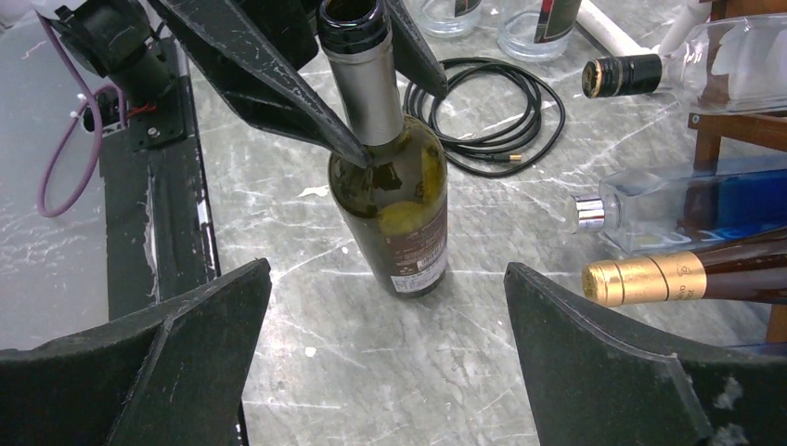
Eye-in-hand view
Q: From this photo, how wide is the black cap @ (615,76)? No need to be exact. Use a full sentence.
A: The width of the black cap @ (615,76) is 0.03 m.
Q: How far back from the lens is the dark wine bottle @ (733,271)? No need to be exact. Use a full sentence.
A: As far as I can tell, the dark wine bottle @ (733,271) is 0.23 m from the camera.
